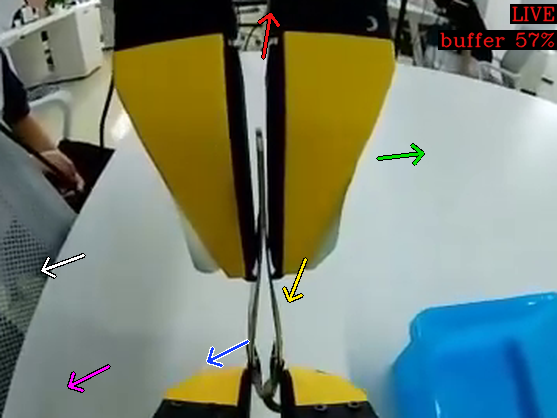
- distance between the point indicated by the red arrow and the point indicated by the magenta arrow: 21.3 cm.
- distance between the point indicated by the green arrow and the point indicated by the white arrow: 40.6 cm.
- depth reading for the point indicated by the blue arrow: 17.6 cm.
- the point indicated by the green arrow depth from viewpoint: 35.6 cm.
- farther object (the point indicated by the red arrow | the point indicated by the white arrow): The point indicated by the white arrow.
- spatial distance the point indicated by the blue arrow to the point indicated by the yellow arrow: 6.6 cm.
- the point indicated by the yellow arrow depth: 21.1 cm.
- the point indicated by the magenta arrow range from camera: 15.0 cm.
